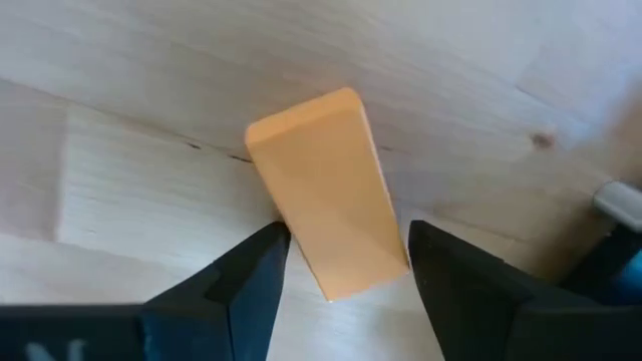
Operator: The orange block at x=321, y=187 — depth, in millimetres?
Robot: 89
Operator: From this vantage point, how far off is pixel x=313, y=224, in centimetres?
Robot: 9
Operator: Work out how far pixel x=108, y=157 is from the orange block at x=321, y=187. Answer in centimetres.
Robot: 6
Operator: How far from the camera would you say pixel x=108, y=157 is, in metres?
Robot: 0.09
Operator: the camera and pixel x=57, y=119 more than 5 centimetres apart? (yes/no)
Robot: Yes
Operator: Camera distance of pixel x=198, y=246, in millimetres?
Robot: 113
